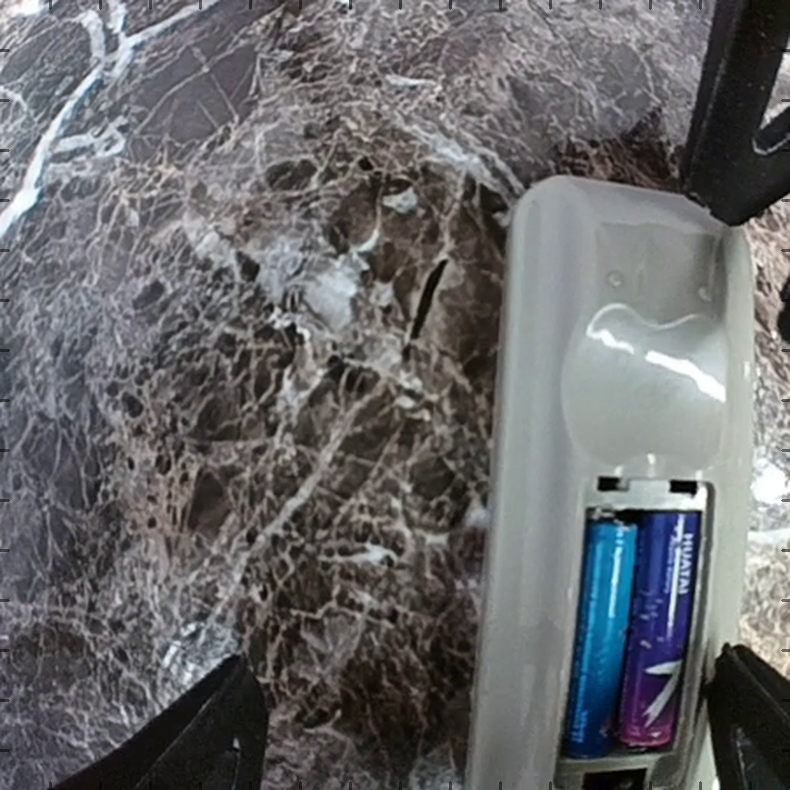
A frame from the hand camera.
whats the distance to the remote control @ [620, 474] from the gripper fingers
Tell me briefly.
The remote control @ [620, 474] is located 4.3 cm from the end effector's fingertips.
